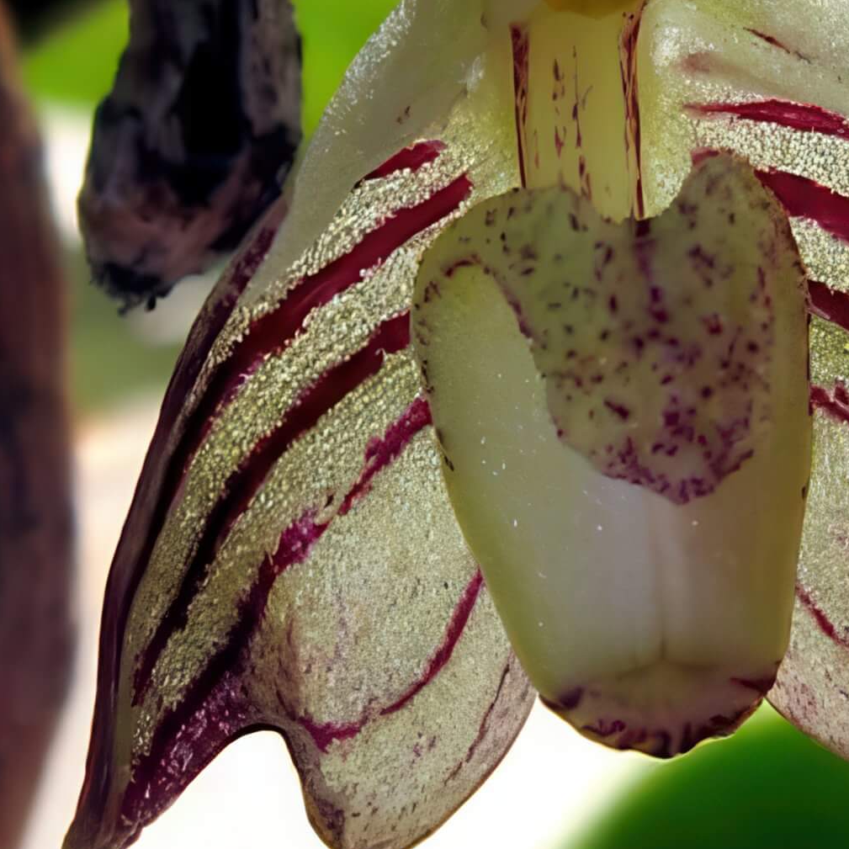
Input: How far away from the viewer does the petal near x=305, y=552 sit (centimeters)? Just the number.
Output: 4.2
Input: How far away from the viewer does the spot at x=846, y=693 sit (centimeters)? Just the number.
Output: 4.4
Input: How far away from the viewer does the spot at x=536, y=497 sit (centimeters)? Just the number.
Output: 3.9
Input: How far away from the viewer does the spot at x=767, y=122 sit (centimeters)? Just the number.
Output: 4.4
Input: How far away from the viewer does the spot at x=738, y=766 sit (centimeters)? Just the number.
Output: 5.9
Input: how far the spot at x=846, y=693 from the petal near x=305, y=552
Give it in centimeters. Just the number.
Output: 1.0
